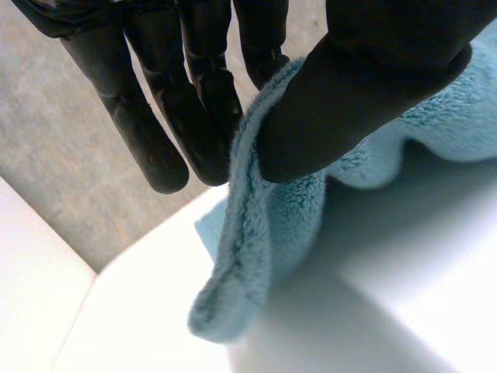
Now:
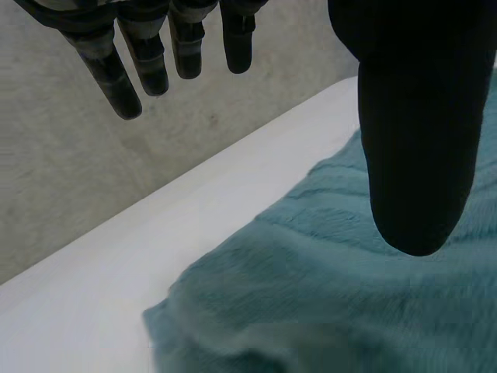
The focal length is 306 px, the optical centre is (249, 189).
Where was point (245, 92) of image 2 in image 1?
out of view
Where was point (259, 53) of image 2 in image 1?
out of view
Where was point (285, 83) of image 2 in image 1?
out of view
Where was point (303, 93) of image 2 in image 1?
out of view
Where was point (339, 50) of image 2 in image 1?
out of view
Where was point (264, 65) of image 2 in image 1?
out of view
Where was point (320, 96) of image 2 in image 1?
out of view
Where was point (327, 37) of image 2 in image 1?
out of view
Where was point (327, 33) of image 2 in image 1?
out of view
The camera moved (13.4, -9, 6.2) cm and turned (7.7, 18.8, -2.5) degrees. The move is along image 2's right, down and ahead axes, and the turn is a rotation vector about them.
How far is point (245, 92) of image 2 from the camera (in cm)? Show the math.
In image 1: out of view, so can't triangulate
Depth: about 74.3 cm
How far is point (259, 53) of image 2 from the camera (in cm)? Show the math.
In image 1: out of view, so can't triangulate
Depth: about 75.5 cm
